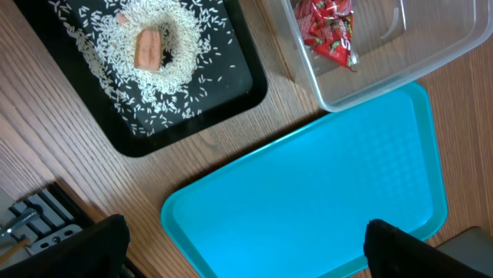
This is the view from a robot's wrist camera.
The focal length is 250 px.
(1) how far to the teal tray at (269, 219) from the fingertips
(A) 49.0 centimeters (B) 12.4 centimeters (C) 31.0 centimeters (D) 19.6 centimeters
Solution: C
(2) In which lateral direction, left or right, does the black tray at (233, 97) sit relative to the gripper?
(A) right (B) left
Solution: B
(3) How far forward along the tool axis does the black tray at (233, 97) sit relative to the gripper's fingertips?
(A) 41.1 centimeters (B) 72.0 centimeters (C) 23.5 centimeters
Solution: C
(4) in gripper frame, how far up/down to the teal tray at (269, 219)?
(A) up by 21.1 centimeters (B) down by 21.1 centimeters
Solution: B
